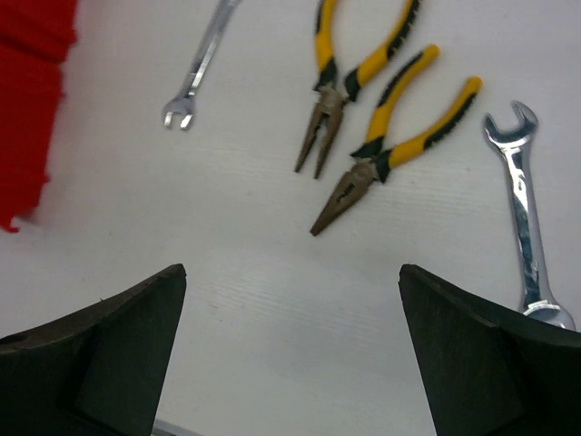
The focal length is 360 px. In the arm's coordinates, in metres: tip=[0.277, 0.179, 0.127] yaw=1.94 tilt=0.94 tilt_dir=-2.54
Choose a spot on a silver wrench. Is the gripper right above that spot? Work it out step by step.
Silver wrench: pixel (513, 144)
Where the gripper would land: (346, 260)
Offset right in the picture: about 0.119 m
Offset up in the picture: about 0.080 m
Picture right, in the arm's axes = (cos(yaw), sin(yaw)) = (cos(1.94), sin(1.94)) = (-0.361, 0.933)
Picture up, in the arm's axes = (-sin(yaw), cos(yaw)) = (-0.933, -0.361)
Move = offset right * picture right + offset up * picture up = 0.119 * (-0.361, 0.933) + 0.080 * (-0.933, -0.361) = (-0.118, 0.082) m
New position = tip + move = (0.277, 0.179) + (-0.118, 0.082) = (0.159, 0.261) m
Distance to move = sqrt((-0.118)^2 + 0.082^2) = 0.144 m
Lined up (within 0.02 m)? 0.144 >= 0.02, so no
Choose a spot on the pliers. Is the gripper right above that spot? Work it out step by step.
Pliers: pixel (374, 161)
Where the gripper would land: (346, 260)
Offset right in the picture: about 0.024 m
Offset up in the picture: about 0.074 m
Picture right, in the arm's axes = (cos(yaw), sin(yaw)) = (cos(1.94), sin(1.94)) = (-0.361, 0.933)
Picture up, in the arm's axes = (-sin(yaw), cos(yaw)) = (-0.933, -0.361)
Move = offset right * picture right + offset up * picture up = 0.024 * (-0.361, 0.933) + 0.074 * (-0.933, -0.361) = (-0.078, -0.004) m
New position = tip + move = (0.277, 0.179) + (-0.078, -0.004) = (0.199, 0.175) m
Distance to move = sqrt((-0.078)^2 + (-0.004)^2) = 0.078 m
Lined up (within 0.02 m)? 0.078 >= 0.02, so no
